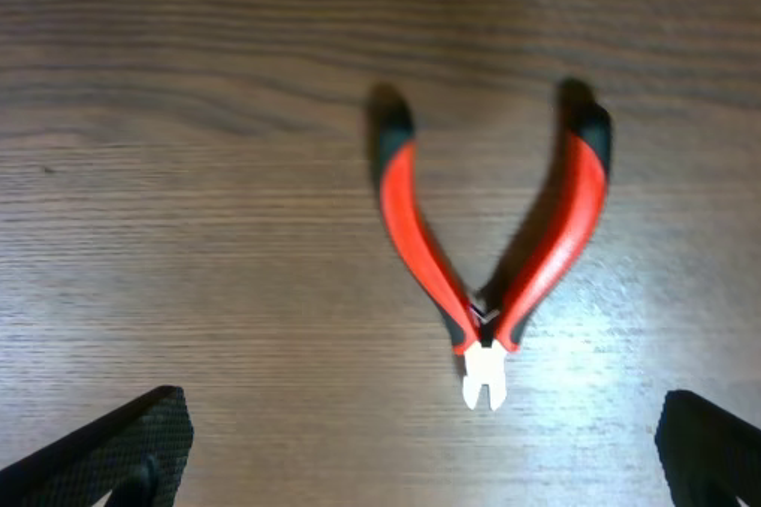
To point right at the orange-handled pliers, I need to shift 4.3 centimeters to the right and 1.2 centimeters up.
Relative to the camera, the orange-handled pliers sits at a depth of 14.5 centimeters.
